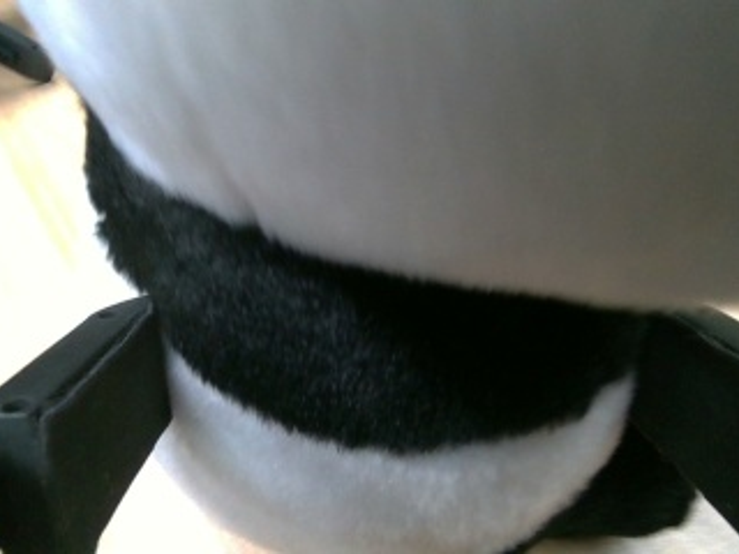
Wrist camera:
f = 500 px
Can you see the panda? Yes or no?
yes
Can you tell how far point x=666, y=141 is from the camera?
1.8 in
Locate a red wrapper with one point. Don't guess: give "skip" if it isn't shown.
skip
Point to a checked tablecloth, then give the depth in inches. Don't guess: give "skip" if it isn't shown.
skip
